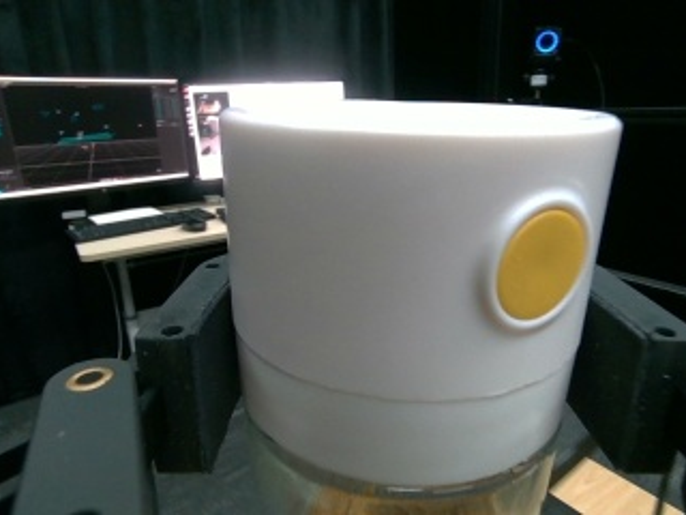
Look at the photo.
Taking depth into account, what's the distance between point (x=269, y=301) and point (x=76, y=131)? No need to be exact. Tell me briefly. About 6 feet, straight-line.
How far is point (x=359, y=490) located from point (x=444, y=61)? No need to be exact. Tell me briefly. Best guess: 5 feet.
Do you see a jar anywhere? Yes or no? yes
